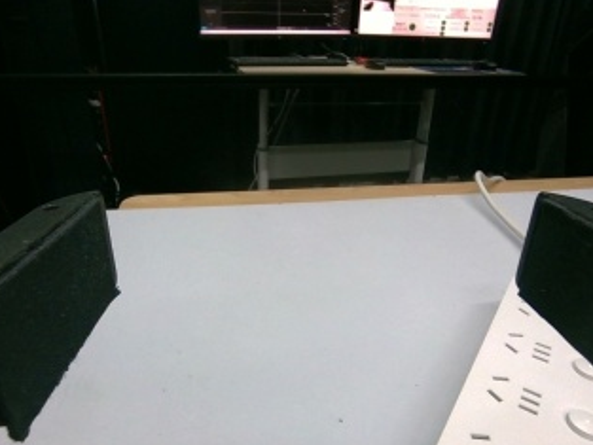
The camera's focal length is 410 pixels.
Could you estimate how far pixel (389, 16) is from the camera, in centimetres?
~175.4 cm
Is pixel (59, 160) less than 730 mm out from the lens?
no
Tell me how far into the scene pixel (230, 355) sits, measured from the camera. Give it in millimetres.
~262 mm
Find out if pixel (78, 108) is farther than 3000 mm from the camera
no
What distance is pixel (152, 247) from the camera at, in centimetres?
~39.1 cm
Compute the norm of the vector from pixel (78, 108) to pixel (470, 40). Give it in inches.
~64.5 in
